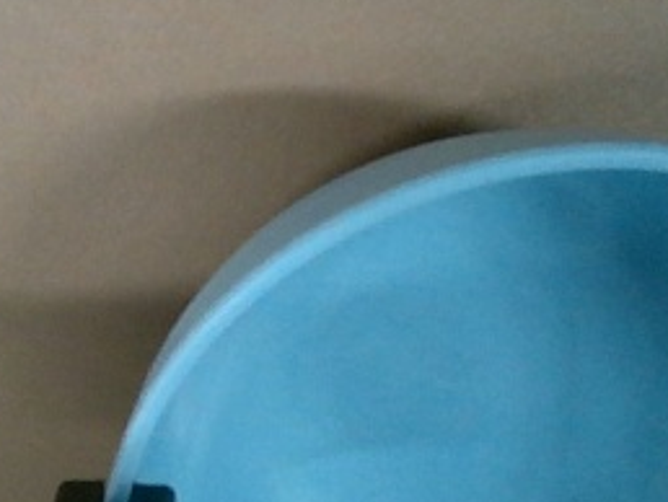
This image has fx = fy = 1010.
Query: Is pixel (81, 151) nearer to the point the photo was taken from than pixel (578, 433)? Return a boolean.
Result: true
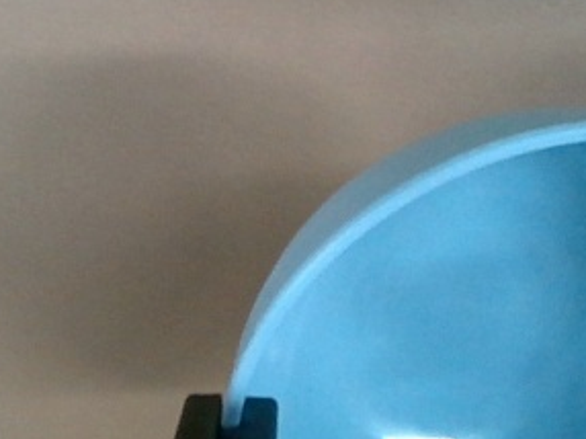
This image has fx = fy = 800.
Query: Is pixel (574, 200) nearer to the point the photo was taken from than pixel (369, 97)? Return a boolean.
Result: true
